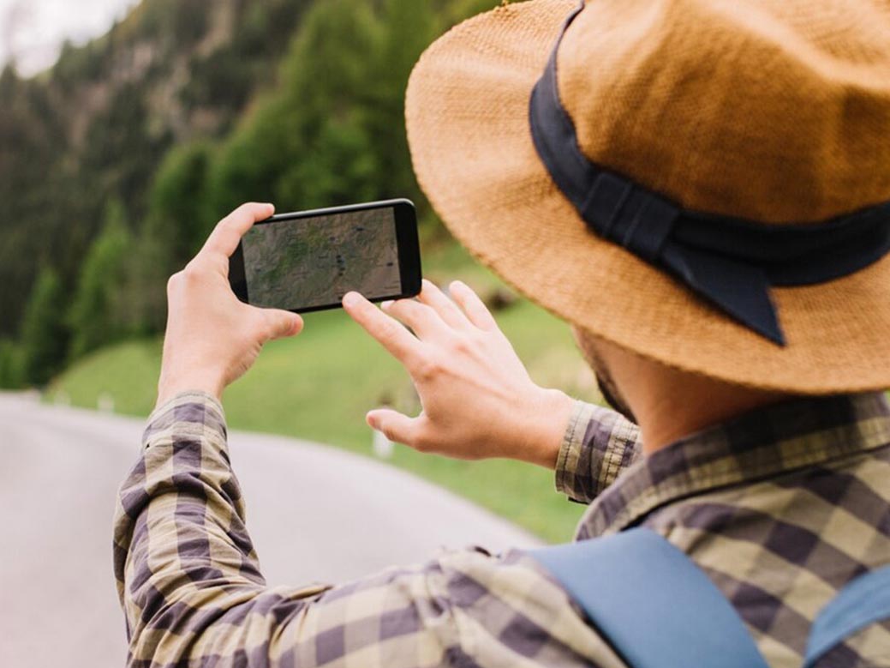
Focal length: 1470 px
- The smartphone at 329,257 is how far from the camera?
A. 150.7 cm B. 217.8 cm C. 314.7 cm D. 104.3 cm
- D
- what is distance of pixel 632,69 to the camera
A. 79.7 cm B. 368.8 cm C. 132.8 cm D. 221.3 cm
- A
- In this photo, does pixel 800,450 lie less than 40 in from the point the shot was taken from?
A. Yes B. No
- A
